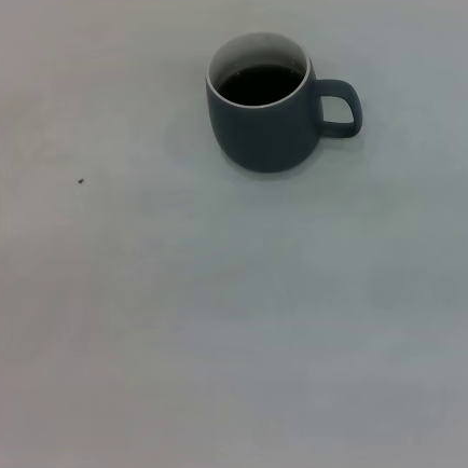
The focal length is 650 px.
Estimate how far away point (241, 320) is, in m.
0.516
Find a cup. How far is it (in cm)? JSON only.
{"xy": [262, 124], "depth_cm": 51.6}
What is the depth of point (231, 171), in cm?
58.9
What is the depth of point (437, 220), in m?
0.564
